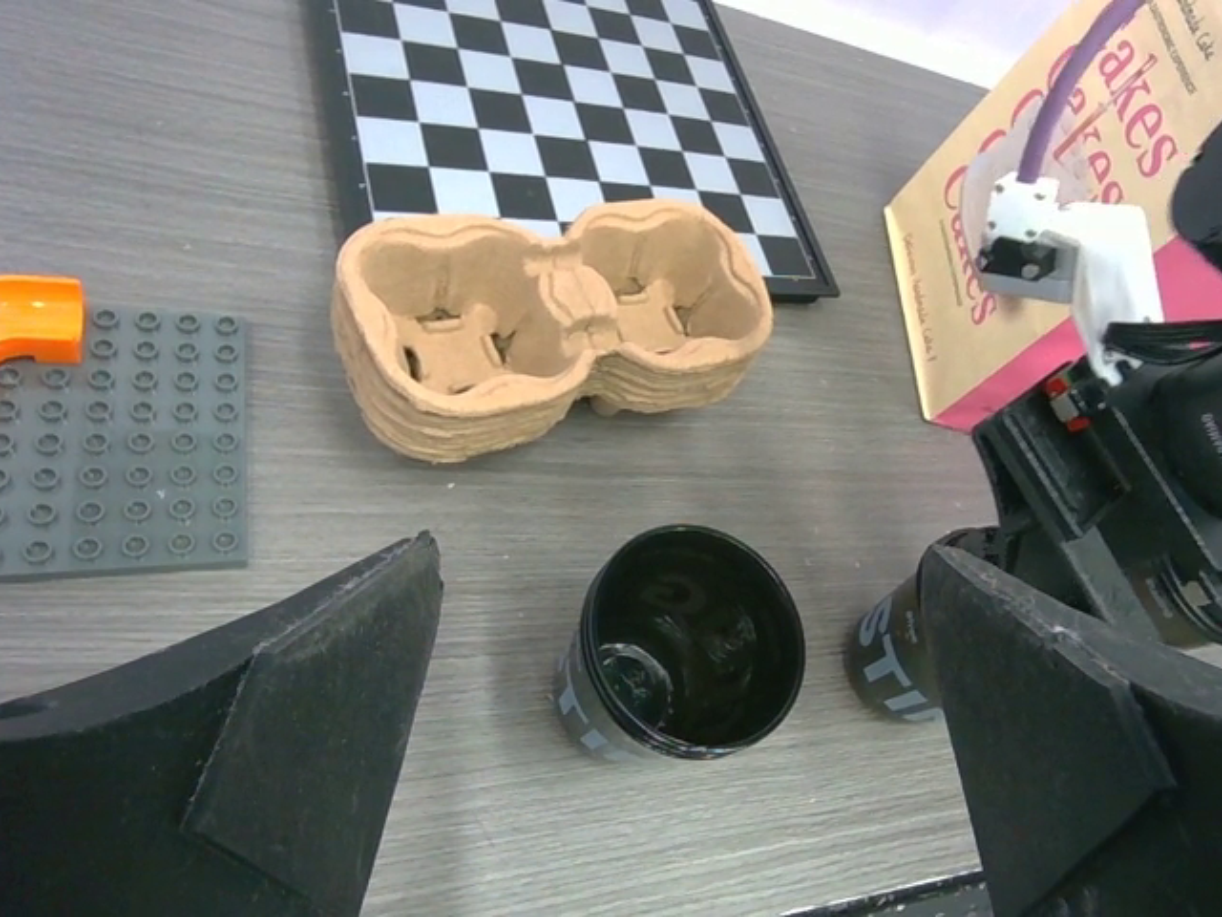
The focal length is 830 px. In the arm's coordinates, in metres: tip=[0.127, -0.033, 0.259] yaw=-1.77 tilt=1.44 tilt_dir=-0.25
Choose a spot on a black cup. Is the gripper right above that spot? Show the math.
Black cup: at (684, 660)
Where the gripper would land: (444, 796)
Offset right in the picture ~ 0.095 m
Offset up in the picture ~ 0.062 m
Picture right, in the arm's axes = (cos(yaw), sin(yaw)) = (cos(-1.77), sin(-1.77)) = (-0.198, -0.980)
Picture up, in the arm's axes = (-sin(yaw), cos(yaw)) = (0.980, -0.198)
Move = offset right * picture right + offset up * picture up = 0.095 * (-0.198, -0.980) + 0.062 * (0.980, -0.198) = (0.042, -0.105) m
Goal = tip + move = (0.127, -0.033) + (0.042, -0.105) = (0.169, -0.138) m
Distance to move = sqrt(0.042**2 + (-0.105)**2) = 0.113 m
Lined up (within 0.02 m)? 0.113 >= 0.02, so no
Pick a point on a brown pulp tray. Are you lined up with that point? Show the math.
Brown pulp tray: at (505, 323)
Where the gripper would land: (444, 796)
Offset right in the picture ~ -0.013 m (as if seen from straight overhead; perspective puts the point's pixel right of the landing spot)
Offset up in the picture ~ 0.215 m
Picture right, in the arm's axes = (cos(yaw), sin(yaw)) = (cos(-1.77), sin(-1.77)) = (-0.198, -0.980)
Picture up, in the arm's axes = (-sin(yaw), cos(yaw)) = (0.980, -0.198)
Move = offset right * picture right + offset up * picture up = -0.013 * (-0.198, -0.980) + 0.215 * (0.980, -0.198) = (0.213, -0.030) m
Goal = tip + move = (0.127, -0.033) + (0.213, -0.030) = (0.340, -0.063) m
Distance to move = sqrt(0.213**2 + (-0.030)**2) = 0.215 m
Lined up (within 0.02 m)? 0.215 >= 0.02, so no
